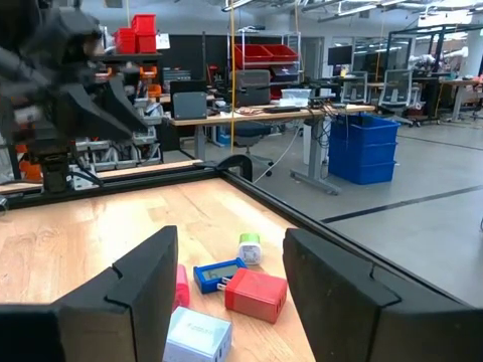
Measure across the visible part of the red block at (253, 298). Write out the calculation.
Actual size ~ 4.7 cm
Endpoints: (248, 315), (261, 273)
Size in the image = sqrt((261 - 248)**2 + (315 - 273)**2) = 44 px
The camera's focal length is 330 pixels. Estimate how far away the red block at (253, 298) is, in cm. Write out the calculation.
Depth = focal length * actual size / size in the image = 330 * 4.7 / 44 = 35.2 cm
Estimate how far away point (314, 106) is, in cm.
272.2
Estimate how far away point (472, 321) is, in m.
0.040
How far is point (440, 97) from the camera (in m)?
4.893
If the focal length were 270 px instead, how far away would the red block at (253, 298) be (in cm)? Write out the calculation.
Depth = focal length * actual size / size in the image = 270 * 4.7 / 44 = 28.8 cm
